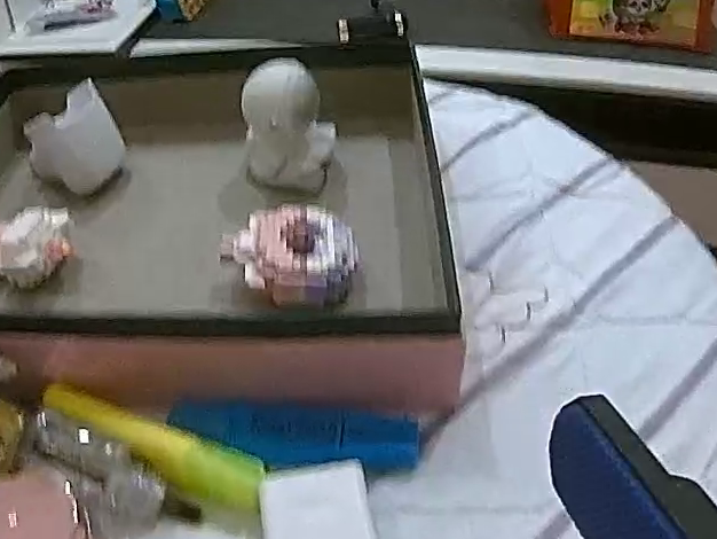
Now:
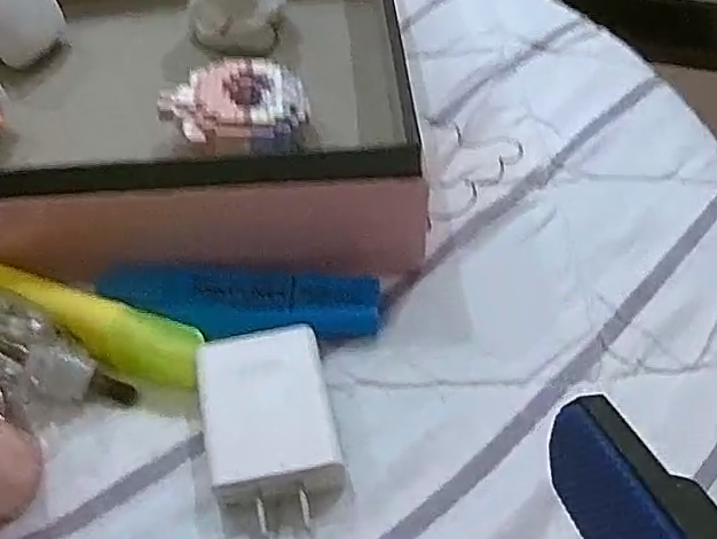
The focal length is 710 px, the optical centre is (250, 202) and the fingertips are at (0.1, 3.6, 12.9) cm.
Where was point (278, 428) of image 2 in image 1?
out of view
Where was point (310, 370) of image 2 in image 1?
[359, 501]
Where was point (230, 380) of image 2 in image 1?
[289, 508]
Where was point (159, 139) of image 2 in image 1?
[220, 280]
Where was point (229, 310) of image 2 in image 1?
[287, 443]
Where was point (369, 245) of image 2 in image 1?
[410, 389]
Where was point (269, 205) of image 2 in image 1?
[323, 354]
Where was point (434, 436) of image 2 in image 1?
out of view
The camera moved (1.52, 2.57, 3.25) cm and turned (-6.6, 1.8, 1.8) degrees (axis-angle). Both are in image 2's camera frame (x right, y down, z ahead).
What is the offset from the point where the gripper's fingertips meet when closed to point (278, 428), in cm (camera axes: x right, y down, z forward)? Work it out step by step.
Same point in image 1: out of view, so can't triangulate
Estimated depth: about 19.5 cm
Right of the camera: about 0.8 cm
Down from the camera: about 6.5 cm
From the fingertips = (right, down, depth) - fingertips = (0.8, 6.5, 19.5) - (0.1, 3.6, 12.9) = (0.7, 2.9, 6.6) cm
Between the fingers? no
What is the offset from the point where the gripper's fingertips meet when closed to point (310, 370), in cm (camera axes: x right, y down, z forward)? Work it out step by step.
Same point in image 1: (359, 501)
Lens distortion: too large to triangulate
Estimated depth: about 20.7 cm
Right of the camera = (x - centre x) * depth / focal length = (310 - 250) * 20.7 / 710 = 1.7 cm
Down from the camera = (y - centre y) * depth / focal length = (370 - 202) * 20.7 / 710 = 4.9 cm
From the fingertips = (right, down, depth) - fingertips = (1.7, 4.9, 20.7) - (0.1, 3.6, 12.9) = (1.6, 1.3, 7.8) cm
Between the fingers? no
